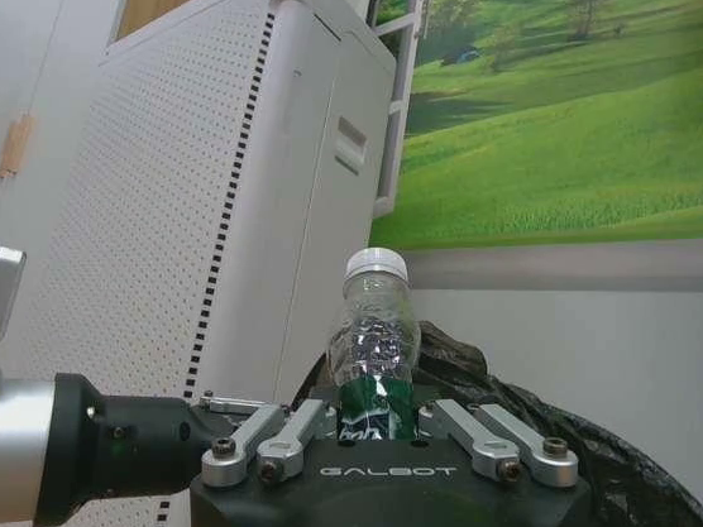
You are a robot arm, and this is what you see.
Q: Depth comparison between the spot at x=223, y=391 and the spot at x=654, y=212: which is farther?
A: Probably the spot at x=654, y=212.
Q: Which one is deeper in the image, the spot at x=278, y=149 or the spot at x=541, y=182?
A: The spot at x=541, y=182, I'd say.
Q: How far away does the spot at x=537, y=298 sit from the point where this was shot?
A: Somewhere near 0.881 metres.
